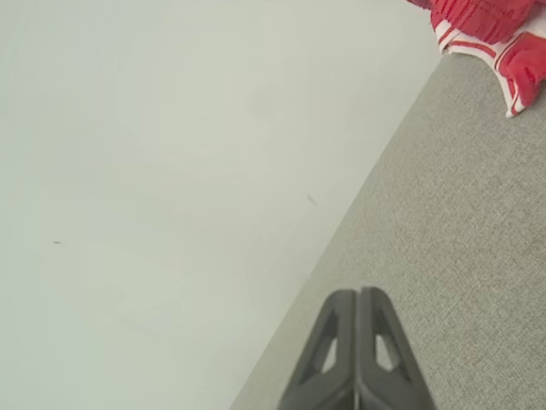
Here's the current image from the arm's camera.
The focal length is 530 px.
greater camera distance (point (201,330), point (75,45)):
point (201,330)
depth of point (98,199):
655 millimetres
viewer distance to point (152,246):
671 millimetres
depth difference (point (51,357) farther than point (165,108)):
100 millimetres
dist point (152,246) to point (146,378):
194 millimetres
